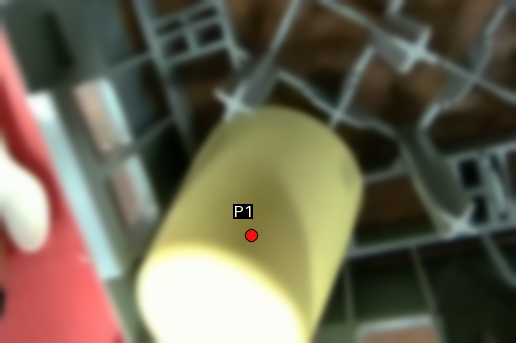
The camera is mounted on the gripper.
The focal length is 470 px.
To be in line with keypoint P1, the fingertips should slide 1 cm to the right.
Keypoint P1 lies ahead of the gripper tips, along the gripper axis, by 4 cm.
